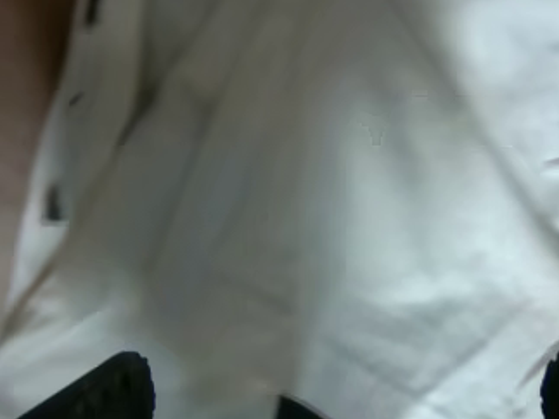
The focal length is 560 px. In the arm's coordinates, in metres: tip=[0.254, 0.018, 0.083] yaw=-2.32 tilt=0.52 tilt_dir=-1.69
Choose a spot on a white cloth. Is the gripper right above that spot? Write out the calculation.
White cloth: pixel (513, 139)
Going straight down, the gripper lands at: (221, 241)
Error right in the image ≈ 0.115 m
Error up in the image ≈ 0.031 m
Image right, in the arm's axes = (cos(yaw), sin(yaw)) = (cos(-2.32), sin(-2.32)) = (-0.681, -0.732)
Image up, in the arm's axes = (-sin(yaw), cos(yaw)) = (0.732, -0.681)
Move = error right * image right + error up * image up = 0.115 * (-0.681, -0.732) + 0.031 * (0.732, -0.681) = (-0.056, -0.105) m
Target = tip + move = (0.254, 0.018) + (-0.056, -0.105) = (0.198, -0.087) m
Length of the move = sqrt((-0.056)^2 + (-0.105)^2) = 0.119 m
Lined up (within 0.02 m)? 0.119 >= 0.02, so no
